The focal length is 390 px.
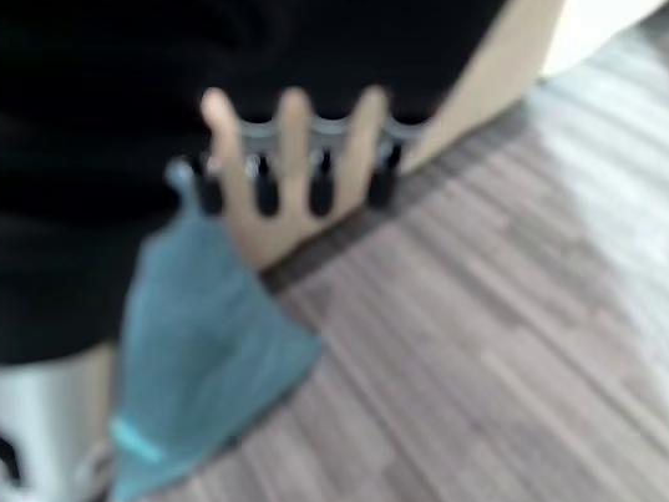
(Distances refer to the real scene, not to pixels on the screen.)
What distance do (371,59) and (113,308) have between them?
0.107 metres

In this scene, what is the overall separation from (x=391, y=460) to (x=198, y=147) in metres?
0.617

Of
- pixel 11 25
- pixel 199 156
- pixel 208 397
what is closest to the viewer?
pixel 11 25

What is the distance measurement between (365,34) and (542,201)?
2.907 feet

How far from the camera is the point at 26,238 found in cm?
8.7

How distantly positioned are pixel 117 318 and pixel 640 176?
3.389ft

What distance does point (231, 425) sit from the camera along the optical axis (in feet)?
1.899

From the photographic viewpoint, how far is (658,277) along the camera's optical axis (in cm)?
73.4

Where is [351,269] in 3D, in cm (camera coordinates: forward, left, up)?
(79.8, -3.4, -3.8)

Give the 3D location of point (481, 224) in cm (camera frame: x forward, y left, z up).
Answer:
(83.4, -29.7, 5.1)

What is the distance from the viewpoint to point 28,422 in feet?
0.423

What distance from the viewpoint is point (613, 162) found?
89.5cm

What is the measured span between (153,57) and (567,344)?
2.483ft

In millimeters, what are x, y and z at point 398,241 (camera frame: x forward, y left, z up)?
(830, -130, 20)

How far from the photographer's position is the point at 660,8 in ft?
3.974

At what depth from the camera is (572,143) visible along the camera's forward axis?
0.939 metres

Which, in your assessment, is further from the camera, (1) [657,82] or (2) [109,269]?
(1) [657,82]

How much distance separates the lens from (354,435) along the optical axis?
61.7 centimetres

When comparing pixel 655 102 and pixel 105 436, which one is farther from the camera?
pixel 655 102

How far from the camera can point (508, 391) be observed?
0.639 m

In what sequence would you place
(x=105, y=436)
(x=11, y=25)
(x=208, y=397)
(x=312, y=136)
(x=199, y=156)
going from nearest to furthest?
(x=11, y=25) → (x=199, y=156) → (x=312, y=136) → (x=105, y=436) → (x=208, y=397)

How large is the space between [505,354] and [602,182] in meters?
0.452

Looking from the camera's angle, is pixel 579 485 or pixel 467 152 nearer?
pixel 579 485
